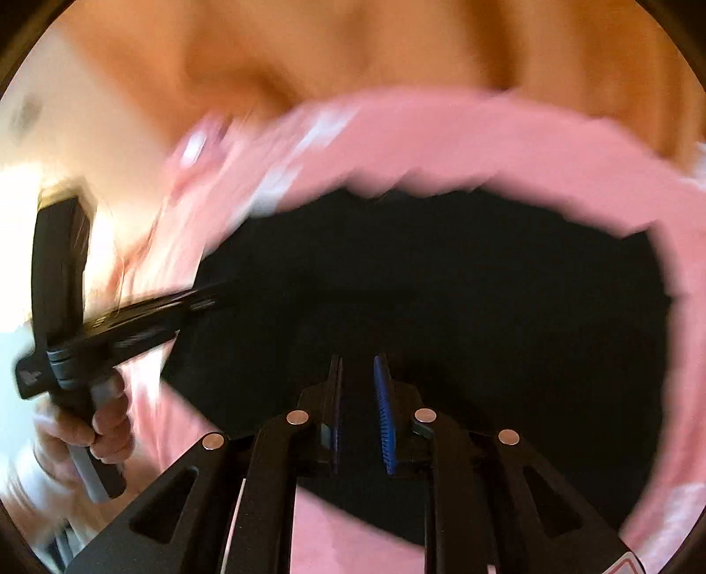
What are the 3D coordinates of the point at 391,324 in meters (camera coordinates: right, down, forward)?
(0.023, 0.016, 0.162)

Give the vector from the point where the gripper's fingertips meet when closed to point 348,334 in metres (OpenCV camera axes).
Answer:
(-0.004, -0.013, 0.039)

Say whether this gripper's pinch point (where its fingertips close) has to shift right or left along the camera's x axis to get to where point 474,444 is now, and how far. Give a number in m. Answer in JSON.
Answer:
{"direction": "right", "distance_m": 0.035}

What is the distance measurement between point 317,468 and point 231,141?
60.2cm

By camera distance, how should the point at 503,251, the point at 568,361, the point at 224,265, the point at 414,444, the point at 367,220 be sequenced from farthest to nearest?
the point at 224,265
the point at 367,220
the point at 503,251
the point at 568,361
the point at 414,444

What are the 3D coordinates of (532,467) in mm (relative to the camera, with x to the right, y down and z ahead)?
(47, 45, 50)

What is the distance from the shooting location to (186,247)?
0.367 metres

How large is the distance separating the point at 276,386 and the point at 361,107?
0.395 meters

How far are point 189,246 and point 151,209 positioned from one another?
0.398 m

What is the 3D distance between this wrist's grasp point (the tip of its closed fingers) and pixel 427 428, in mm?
62

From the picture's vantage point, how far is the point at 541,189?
6.96 inches

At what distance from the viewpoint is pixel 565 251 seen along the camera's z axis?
0.146m

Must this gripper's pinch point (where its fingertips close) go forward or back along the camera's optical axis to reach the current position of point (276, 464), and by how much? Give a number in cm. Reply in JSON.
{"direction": "back", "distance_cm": 7.3}

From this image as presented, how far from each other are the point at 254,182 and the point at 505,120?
35.2 cm

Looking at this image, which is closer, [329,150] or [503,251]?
[503,251]

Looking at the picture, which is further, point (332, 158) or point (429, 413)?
point (332, 158)

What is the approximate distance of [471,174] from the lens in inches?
8.37

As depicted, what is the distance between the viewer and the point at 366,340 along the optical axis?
0.532ft

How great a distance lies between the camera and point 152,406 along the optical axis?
237 millimetres

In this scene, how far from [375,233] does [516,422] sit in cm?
17.2

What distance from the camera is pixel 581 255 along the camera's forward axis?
0.139 meters

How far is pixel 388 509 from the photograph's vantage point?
0.108 meters

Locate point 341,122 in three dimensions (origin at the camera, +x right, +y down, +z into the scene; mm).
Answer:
(-18, -264, 357)

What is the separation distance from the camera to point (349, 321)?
0.567 feet

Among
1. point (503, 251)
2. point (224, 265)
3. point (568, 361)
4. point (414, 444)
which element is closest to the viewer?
point (414, 444)

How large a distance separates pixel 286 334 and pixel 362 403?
0.239ft
